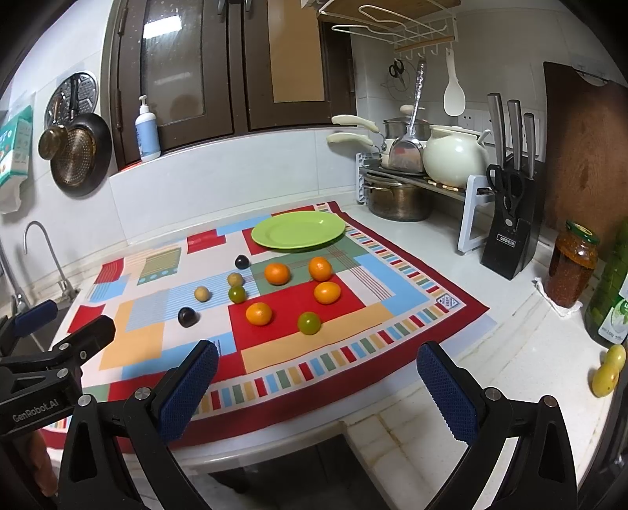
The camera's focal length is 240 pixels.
Prompt: If I'm looking through this camera, how far away is the empty green plate seen at (298, 230)?
Response: 59.0 cm

Prompt: depth of pixel (433, 192)
Response: 59.5 cm

Prompt: Pixel (388, 452) vs the pot rack seen at (416, 173): is the first one nearer the camera? (Y/N)
Response: Y

Prompt: What depth would a depth sensor at the camera report for pixel (342, 135)?
Response: 59.6 cm

Prompt: Compare the depth of pixel (323, 175) and pixel (351, 461); which is closer to the camera?
Response: pixel (351, 461)

